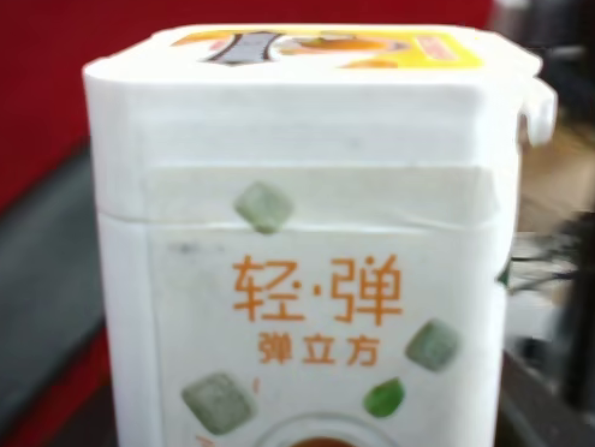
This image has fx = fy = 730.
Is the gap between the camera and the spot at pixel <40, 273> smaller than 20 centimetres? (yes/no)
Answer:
no
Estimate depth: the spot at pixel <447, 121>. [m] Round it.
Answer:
0.07 metres
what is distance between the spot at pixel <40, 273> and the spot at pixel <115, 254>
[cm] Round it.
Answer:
27 centimetres
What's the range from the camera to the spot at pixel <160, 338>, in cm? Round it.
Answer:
7 centimetres
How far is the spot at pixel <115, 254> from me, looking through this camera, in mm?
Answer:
73 millimetres
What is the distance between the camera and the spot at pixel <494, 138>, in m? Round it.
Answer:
0.07 metres
